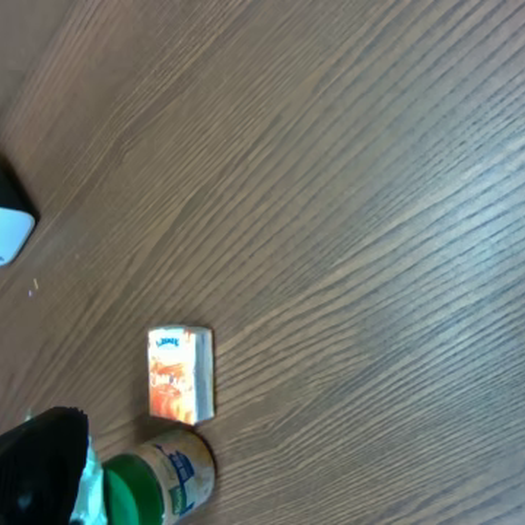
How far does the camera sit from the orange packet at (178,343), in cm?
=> 38.2 centimeters
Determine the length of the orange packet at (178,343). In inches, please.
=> 3.0 inches
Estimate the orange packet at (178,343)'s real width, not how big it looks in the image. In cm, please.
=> 5.5 centimeters
